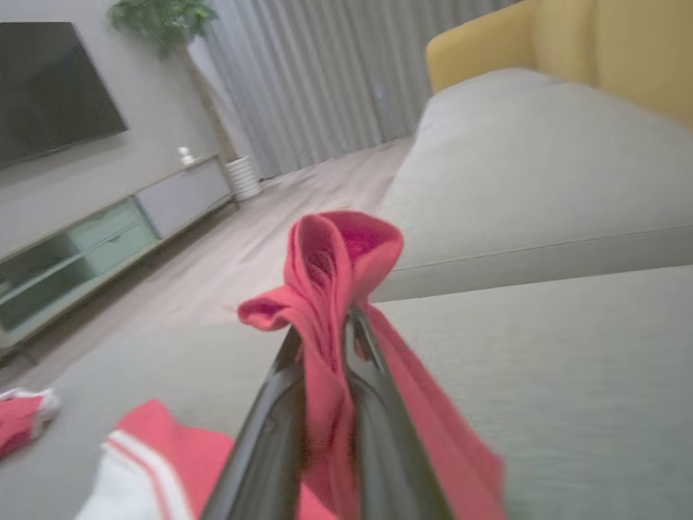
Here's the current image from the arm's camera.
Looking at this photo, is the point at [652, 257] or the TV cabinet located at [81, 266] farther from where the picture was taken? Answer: TV cabinet located at [81, 266]
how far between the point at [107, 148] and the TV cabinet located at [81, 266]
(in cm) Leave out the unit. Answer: 101.1
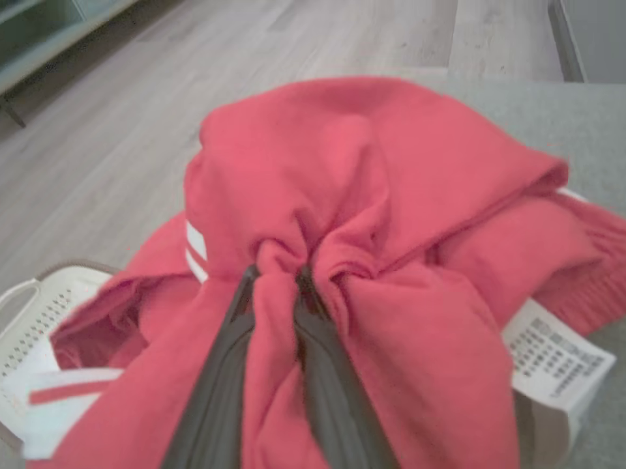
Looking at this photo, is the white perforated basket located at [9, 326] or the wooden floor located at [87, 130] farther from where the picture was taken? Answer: wooden floor
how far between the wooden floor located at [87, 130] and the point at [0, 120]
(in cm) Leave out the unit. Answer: 59.3
